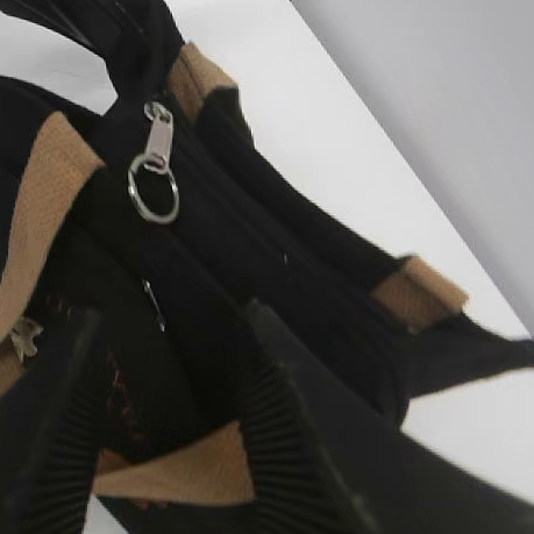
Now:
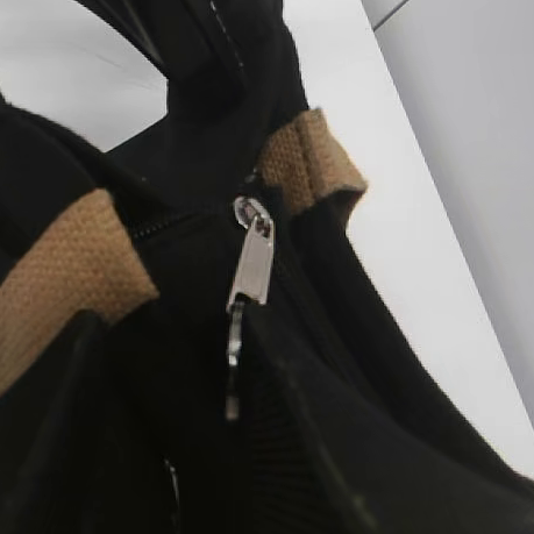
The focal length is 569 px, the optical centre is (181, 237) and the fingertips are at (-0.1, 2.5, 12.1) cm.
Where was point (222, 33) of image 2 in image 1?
[123, 12]
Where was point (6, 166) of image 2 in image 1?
[0, 112]
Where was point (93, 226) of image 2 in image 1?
[58, 133]
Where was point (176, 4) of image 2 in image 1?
[88, 2]
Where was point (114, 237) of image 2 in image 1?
[71, 137]
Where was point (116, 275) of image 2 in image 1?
[77, 157]
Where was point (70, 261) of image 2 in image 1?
[49, 159]
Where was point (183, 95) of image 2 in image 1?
[114, 64]
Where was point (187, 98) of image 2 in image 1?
[118, 66]
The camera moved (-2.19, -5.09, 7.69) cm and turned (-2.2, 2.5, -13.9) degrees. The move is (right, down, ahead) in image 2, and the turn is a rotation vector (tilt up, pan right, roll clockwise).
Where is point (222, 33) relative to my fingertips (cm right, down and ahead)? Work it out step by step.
Match in image 1: (123, 12)
Lens distortion: small
Corrected for the turn = (123, 12) rotated by (2.2, -2.5, 13.9) degrees = (157, -25)
Shift in x = 157 - 222 = -65 px
Pixels from centre = 157 - 181 = -24 px
Depth = (focal length · move right - pixels from centre · move ahead) / shift = (569 · (-2.19) - (-24) · 7.69) / (-65) = (-1246.11 - (-184.56)) / (-65) = -1061.55 / (-65) = 16.3 cm
Right of the camera = (x - centre x) · depth / focal length = (222 - 181) · 16.3 / 569 = 1.2 cm
Down from the camera = (y - centre y) · depth / focal length = (33 - 237) · 16.3 / 569 = -5.8 cm
From the fingertips = (right, down, depth) - fingertips = (1.2, -5.8, 16.3) - (-0.1, 2.5, 12.1) = (1.3, -8.3, 4.2) cm
If I closed now, would that point be between the fingertips? no
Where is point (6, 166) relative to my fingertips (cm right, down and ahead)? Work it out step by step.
Match in image 1: (0, 112)
Lens distortion: small
Corrected for the turn = (0, 112) rotated by (2.2, -2.5, 13.9) degrees = (10, 43)
Shift in y = 43 - 166 = -123 px
Pixels from centre = 43 - 237 = -194 px
Depth = (focal length · move down - pixels from centre · move ahead) / shift = (569 · (-5.09) - (-194) · 7.69) / (-123) = (-2896.21 - (-1491.86)) / (-123) = -1404.35 / (-123) = 11.4 cm
Right of the camera = (x - centre x) · depth / focal length = (6 - 181) · 11.4 / 569 = -3.5 cm
Down from the camera = (y - centre y) · depth / focal length = (166 - 237) · 11.4 / 569 = -1.4 cm
From the fingertips = (right, down, depth) - fingertips = (-3.5, -1.4, 11.4) - (-0.1, 2.5, 12.1) = (-3.4, -3.9, -0.7) cm
If I closed now, would that point be between the fingertips? no
